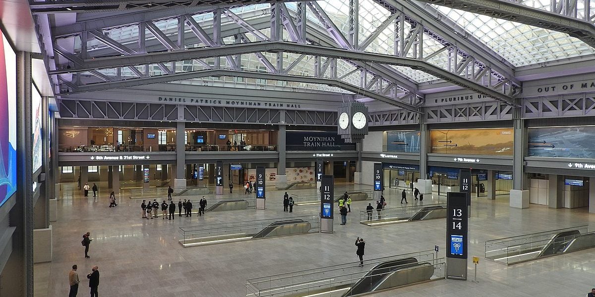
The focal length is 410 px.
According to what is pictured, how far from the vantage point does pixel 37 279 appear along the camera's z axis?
15148 millimetres

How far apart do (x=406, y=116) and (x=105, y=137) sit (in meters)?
33.1

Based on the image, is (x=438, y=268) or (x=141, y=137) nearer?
(x=438, y=268)

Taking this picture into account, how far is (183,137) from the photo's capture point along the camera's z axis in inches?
1694

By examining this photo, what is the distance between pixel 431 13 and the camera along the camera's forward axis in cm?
2545

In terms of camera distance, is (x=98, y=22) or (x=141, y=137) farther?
(x=141, y=137)

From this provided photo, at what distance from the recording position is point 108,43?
16.9m

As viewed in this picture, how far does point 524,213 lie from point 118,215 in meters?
29.8

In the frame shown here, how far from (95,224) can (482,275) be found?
2169 cm

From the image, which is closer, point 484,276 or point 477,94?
point 484,276

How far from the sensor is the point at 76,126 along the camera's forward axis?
39.3 m

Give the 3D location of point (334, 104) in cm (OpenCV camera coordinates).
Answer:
(457, -543, 5088)

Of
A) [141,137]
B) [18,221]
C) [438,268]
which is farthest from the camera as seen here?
[141,137]

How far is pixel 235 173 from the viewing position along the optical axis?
5247 centimetres

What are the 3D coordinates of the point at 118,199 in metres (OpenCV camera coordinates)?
(-16.08, 4.56, 36.91)

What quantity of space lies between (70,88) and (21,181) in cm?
1735

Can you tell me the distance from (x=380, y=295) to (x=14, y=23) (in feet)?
41.9

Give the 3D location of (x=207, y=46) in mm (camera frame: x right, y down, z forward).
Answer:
(-4100, -4643, 18750)

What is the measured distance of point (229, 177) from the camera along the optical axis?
4953cm

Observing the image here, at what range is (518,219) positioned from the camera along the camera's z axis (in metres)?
28.6

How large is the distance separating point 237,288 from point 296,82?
34.6 meters

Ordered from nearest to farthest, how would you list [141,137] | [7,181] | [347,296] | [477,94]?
[7,181] < [347,296] < [477,94] < [141,137]

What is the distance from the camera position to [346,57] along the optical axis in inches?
813
